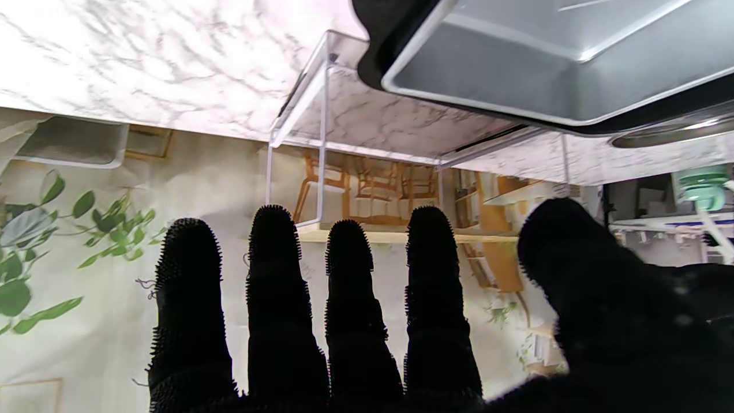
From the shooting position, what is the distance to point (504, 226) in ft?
4.223

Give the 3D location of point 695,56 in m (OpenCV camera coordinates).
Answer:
(0.250, -0.114, 0.241)

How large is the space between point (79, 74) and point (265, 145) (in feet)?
1.708

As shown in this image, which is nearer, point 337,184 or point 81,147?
point 81,147

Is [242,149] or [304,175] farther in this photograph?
[304,175]

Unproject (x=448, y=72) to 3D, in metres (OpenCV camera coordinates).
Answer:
(0.068, -0.113, 0.267)

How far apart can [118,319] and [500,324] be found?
3.620 ft

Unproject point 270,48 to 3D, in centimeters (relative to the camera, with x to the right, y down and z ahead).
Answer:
(-9.6, -15.7, 31.1)

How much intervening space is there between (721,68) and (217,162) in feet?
2.757

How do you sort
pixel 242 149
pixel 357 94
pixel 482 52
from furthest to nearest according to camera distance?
pixel 242 149, pixel 357 94, pixel 482 52

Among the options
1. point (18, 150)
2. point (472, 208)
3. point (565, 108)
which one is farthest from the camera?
point (472, 208)

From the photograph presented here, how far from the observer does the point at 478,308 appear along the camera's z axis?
41.98 inches

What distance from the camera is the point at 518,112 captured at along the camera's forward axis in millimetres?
299

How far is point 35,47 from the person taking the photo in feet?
0.992

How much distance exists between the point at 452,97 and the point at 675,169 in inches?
33.97

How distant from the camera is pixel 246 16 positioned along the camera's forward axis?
268 millimetres

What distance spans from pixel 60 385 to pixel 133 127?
53.2 cm

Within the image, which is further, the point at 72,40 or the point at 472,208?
the point at 472,208

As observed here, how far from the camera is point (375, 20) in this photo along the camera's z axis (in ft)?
0.653

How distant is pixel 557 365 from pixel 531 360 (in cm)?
14.8

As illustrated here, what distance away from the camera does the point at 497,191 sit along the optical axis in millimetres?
1293

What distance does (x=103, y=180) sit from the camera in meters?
0.644

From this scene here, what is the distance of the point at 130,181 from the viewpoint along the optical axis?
0.671m
